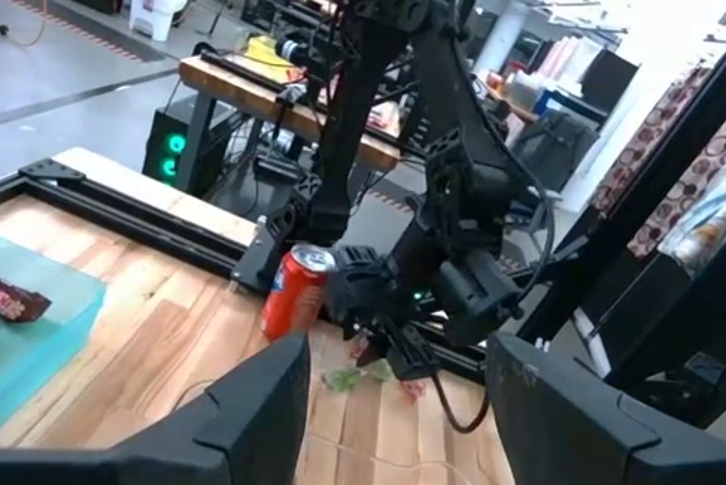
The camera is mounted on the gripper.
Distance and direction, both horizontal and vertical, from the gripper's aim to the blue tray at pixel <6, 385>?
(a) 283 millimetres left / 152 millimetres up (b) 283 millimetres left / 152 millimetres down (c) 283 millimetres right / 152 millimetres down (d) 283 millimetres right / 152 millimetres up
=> b
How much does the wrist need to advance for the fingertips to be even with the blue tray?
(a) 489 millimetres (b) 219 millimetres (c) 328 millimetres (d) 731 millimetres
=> b
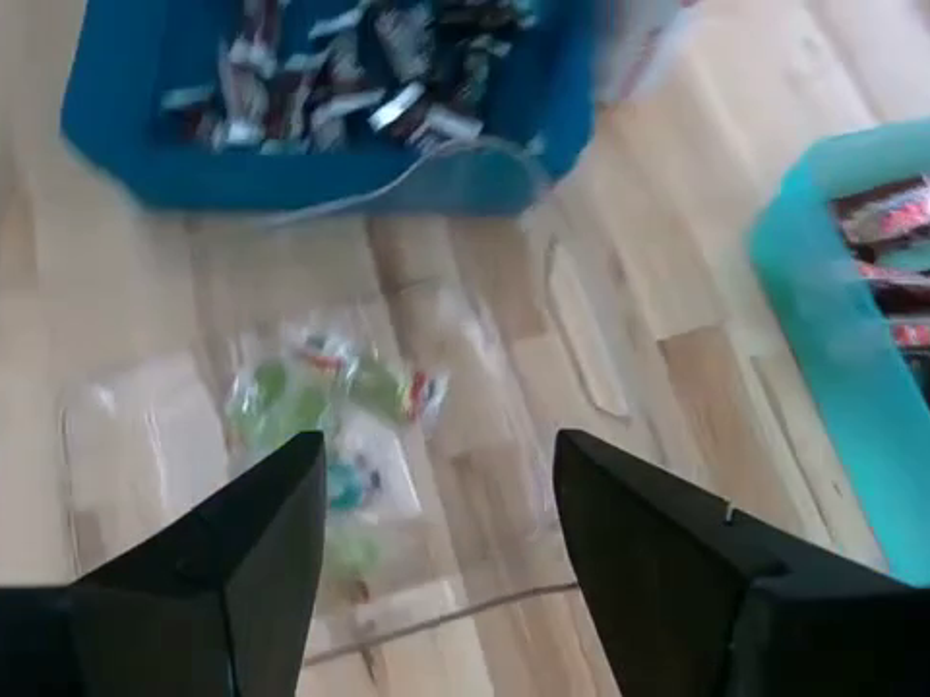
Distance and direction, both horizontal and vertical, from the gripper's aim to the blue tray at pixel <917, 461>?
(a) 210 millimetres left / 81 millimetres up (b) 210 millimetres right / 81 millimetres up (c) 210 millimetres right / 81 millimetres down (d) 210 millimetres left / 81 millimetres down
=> c
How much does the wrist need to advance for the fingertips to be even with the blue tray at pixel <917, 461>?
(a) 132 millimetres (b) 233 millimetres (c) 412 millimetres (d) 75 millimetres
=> a
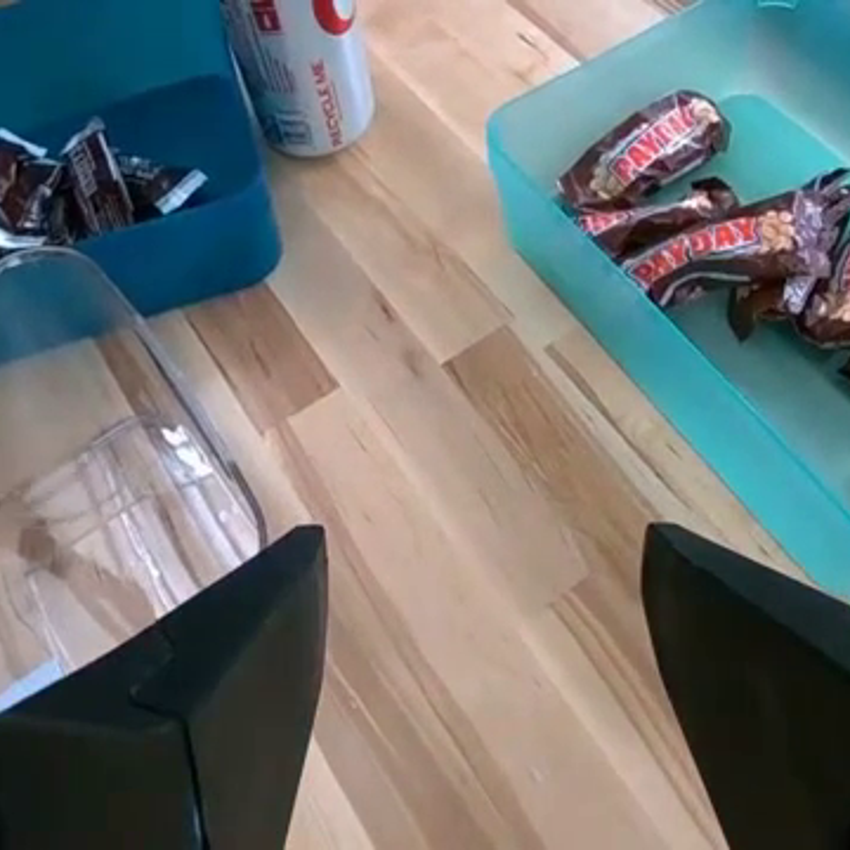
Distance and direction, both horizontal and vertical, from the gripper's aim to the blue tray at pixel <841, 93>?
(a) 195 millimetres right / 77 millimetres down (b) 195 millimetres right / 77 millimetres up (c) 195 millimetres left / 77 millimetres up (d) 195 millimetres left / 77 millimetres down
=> b
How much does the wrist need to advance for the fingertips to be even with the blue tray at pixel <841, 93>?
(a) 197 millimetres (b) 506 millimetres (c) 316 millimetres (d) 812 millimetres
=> c
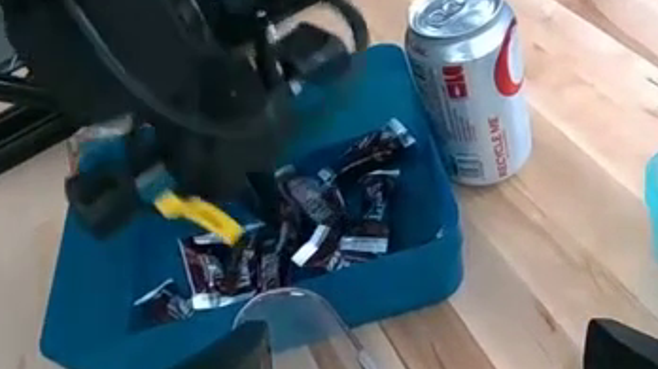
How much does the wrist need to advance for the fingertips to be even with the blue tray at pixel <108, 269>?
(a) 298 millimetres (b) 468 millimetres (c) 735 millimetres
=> a
